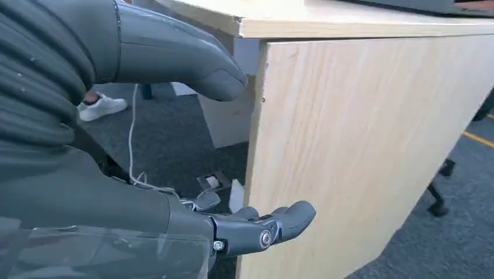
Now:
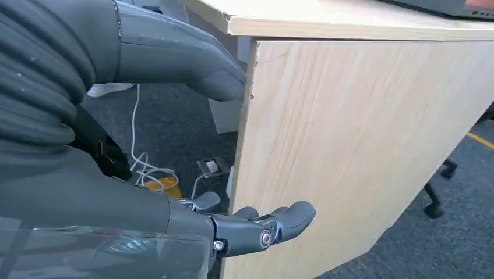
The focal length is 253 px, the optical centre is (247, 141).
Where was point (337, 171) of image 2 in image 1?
[346, 172]
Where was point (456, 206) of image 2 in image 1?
[459, 203]
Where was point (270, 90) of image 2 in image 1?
[281, 92]
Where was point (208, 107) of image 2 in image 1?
[204, 123]
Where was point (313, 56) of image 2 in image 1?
[321, 55]
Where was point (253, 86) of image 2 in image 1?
[264, 89]
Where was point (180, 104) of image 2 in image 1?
[176, 122]
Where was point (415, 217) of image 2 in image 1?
[421, 217]
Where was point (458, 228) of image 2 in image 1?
[464, 225]
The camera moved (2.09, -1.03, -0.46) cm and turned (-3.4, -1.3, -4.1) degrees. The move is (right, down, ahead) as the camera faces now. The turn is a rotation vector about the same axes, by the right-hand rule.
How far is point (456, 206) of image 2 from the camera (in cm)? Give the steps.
In image 1: (459, 203)
Lens distortion: small
With the camera's turn undone = (459, 203) rotated by (3.4, 1.3, 4.1) degrees = (461, 204)
Disparity in x = 461 - 456 = 5 px, too small to triangulate
Estimated depth: about 114.4 cm
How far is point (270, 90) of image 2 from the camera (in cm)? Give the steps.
In image 1: (281, 92)
Lens distortion: small
With the camera's turn undone = (281, 92) rotated by (3.4, 1.3, 4.1) degrees = (291, 79)
Disparity in x = 291 - 270 = 21 px
Pixels from centre = 291 - 247 = 44 px
Depth = (focal length * move right - pixels from centre * move ahead) / disparity = (253 * 2.09 - 44 * (-0.46)) / 21 = (528.77 - (-20.24)) / 21 = 549.01 / 21 = 26.1 cm
